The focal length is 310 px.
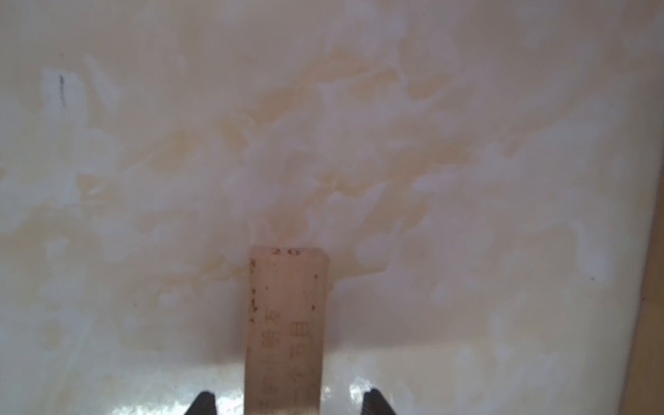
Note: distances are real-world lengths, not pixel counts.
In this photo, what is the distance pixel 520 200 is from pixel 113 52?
14.1cm

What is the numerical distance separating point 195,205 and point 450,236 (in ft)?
0.29

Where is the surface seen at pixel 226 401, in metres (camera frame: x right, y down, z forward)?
(-0.039, 0.066, 0.104)

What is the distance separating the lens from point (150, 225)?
0.09 meters

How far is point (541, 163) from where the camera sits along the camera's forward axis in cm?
12.3

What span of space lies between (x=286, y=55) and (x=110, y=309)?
9.6 centimetres

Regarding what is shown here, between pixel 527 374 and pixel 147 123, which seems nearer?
pixel 147 123

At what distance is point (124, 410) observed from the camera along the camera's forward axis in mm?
96

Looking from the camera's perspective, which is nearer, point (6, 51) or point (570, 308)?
point (6, 51)

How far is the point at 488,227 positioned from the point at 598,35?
0.07 meters

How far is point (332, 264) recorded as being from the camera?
109 millimetres

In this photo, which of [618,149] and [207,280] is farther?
[618,149]

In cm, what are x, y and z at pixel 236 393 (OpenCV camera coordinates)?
(-3.5, 6.3, 10.5)

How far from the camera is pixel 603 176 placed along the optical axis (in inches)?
5.07

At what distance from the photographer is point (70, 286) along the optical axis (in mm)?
89

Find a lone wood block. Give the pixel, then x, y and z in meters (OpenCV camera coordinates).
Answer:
(283, 318), at (-0.015, 0.032, 0.092)

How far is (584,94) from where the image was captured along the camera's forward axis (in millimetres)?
124

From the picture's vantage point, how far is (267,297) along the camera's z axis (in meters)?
0.09
